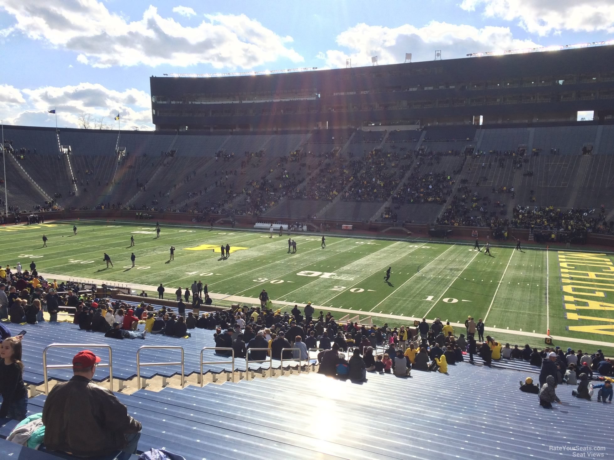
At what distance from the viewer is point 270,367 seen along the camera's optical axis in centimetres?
1075

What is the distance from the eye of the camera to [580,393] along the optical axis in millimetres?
11516

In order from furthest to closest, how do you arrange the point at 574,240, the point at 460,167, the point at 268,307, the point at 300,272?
the point at 460,167 > the point at 574,240 > the point at 300,272 > the point at 268,307

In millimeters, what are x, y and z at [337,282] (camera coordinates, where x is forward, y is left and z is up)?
(28297, -1874, -3282)

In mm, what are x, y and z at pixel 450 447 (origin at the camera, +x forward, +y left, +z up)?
(6367, -1999, -3028)

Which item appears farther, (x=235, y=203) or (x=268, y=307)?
(x=235, y=203)

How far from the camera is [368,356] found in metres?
11.9

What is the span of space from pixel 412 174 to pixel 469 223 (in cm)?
1415

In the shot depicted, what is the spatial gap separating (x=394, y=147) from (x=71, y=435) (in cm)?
6742

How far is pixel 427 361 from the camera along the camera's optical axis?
13906 millimetres

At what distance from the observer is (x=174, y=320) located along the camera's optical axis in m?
14.5

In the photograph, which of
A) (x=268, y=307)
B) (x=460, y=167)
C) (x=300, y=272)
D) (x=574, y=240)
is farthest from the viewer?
(x=460, y=167)

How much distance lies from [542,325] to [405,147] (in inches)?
1945

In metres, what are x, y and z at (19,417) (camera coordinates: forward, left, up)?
(4.79, 3.01, -1.97)

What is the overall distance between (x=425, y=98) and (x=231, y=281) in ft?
180

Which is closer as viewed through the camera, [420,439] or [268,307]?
[420,439]

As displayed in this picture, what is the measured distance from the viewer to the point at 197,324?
17.5 metres

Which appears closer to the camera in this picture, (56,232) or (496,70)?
(56,232)

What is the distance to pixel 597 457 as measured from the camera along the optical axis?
21.5ft

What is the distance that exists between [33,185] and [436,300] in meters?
64.3

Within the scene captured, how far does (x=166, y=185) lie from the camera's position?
70.6 metres

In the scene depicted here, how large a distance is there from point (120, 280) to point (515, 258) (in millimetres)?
29005

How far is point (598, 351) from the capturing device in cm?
1514
